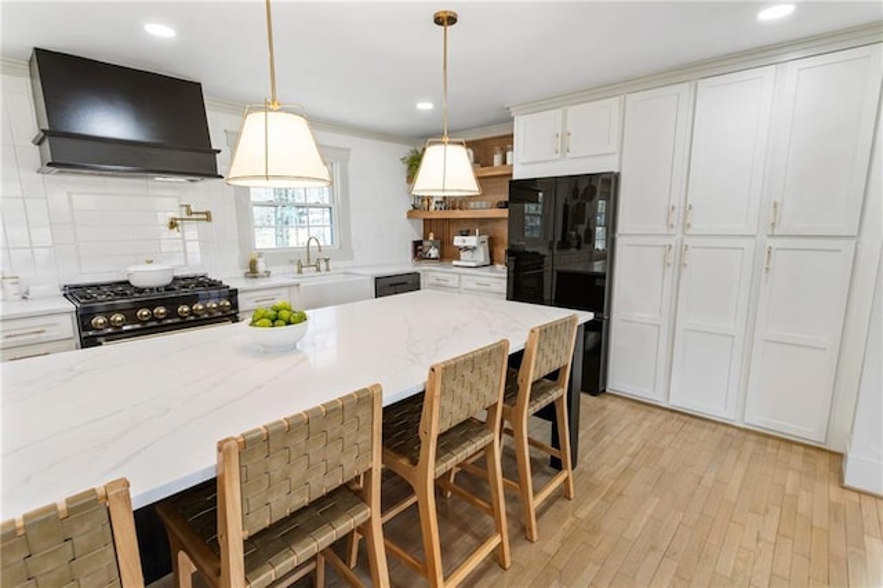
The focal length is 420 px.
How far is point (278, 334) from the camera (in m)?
1.54
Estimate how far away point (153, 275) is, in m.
2.78
